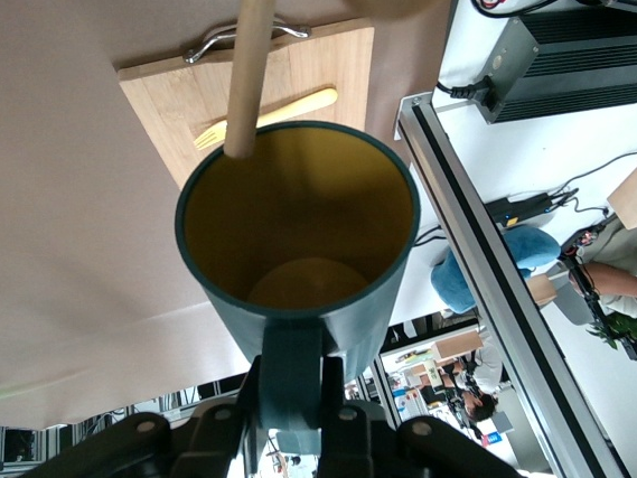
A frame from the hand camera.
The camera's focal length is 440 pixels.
What's the distance to the handle at pixel (289, 368) from the camera position (inches)? Just the number. If something is missing from the image, reply "none".
Answer: 4.8
The cup at pixel (299, 241) closer than pixel (336, 476)? (Y/N)
If something is missing from the image, reply "none".
Answer: N.
What's the 3D distance pixel (0, 36) to pixel (246, 444) (inches)? Just the number.
Answer: 14.9
